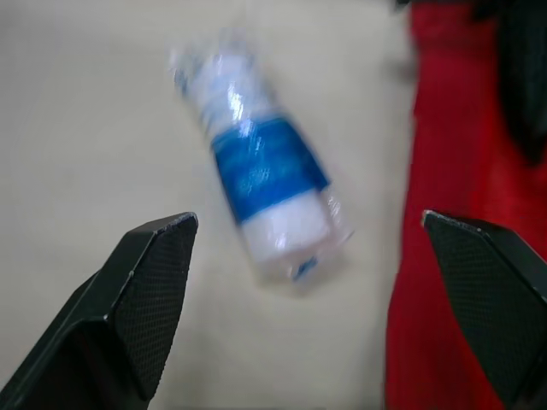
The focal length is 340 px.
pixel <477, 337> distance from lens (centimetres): 7.6
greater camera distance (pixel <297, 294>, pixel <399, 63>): pixel <399, 63>
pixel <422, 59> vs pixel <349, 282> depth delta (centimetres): 4.0
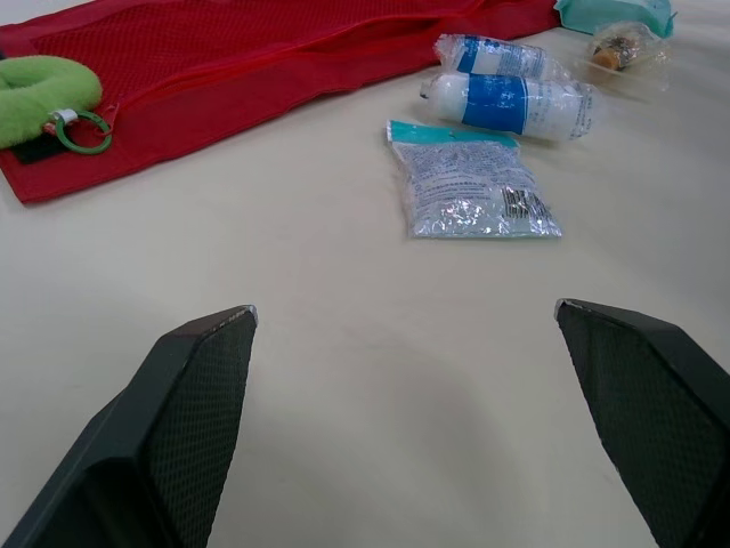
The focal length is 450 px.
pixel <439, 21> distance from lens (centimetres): 33.0
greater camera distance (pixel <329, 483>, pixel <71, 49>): pixel <71, 49>
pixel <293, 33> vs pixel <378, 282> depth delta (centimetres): 11.7
